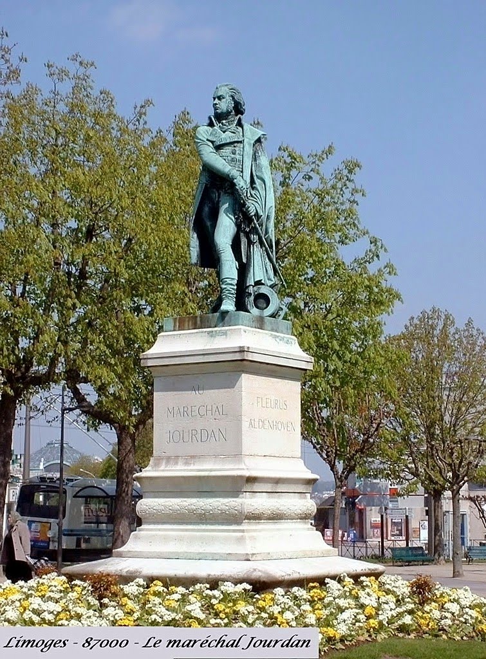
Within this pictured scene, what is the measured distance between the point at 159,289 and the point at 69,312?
2.37m

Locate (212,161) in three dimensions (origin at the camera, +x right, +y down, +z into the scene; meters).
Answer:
(-0.36, -1.94, 13.20)

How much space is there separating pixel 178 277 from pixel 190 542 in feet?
52.7

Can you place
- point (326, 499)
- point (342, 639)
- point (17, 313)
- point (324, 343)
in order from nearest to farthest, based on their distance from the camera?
point (342, 639) < point (17, 313) < point (324, 343) < point (326, 499)

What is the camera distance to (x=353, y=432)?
39469 millimetres

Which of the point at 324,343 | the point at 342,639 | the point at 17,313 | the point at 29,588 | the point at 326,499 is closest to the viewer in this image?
the point at 342,639

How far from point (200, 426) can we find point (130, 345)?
15.5 metres

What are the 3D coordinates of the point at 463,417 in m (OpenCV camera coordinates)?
(7.34, 2.94, 38.12)

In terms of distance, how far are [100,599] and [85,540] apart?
30.3 meters

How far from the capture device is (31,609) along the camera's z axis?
33.6ft

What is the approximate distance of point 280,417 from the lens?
12.6 m

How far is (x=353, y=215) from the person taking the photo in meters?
32.5

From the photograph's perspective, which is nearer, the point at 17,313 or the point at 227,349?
the point at 227,349

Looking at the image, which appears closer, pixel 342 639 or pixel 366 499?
pixel 342 639

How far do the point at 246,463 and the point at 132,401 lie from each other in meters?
15.8

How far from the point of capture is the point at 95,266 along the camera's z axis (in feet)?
88.1

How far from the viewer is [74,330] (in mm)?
26594

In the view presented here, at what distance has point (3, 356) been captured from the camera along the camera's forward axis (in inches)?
997

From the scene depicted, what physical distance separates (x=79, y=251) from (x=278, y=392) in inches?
563

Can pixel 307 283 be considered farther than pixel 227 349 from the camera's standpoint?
Yes

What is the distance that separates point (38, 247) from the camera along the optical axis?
25.4m

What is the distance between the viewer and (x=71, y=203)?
87.4ft

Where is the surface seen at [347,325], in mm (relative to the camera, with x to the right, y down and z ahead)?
(2858, -96, 31234)
